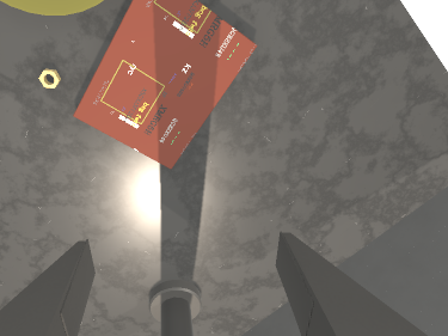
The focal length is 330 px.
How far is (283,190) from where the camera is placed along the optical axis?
0.497 metres

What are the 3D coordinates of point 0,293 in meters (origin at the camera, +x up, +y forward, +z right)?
(-0.206, 0.493, -0.367)

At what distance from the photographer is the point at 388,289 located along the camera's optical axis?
0.593 meters

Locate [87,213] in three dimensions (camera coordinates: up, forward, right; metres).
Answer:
(-0.066, 0.455, -0.199)

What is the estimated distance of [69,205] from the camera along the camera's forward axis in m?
0.444

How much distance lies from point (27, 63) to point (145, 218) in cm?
25.3

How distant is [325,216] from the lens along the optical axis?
53.3cm

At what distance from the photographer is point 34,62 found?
355 mm

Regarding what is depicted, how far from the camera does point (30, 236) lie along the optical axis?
17.91 inches

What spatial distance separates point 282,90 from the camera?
427 mm

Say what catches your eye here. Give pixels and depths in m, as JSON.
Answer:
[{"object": "box", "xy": [162, 71], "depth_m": 0.368}, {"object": "nut", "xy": [46, 81], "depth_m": 0.360}]

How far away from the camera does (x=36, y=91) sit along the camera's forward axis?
0.369m

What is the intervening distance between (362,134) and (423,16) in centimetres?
115.4

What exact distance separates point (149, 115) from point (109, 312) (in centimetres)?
37.4
